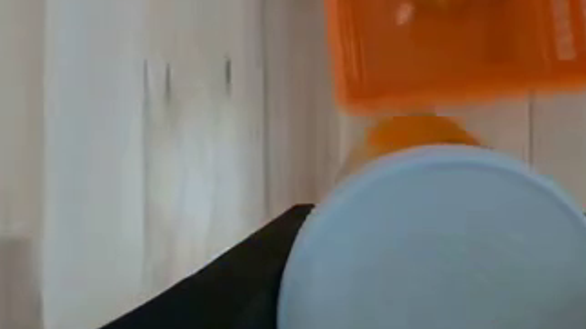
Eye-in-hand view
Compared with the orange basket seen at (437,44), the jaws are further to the left in the image.
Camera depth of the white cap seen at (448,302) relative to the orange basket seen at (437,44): closer.
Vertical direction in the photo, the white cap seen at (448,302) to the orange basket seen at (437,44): up.
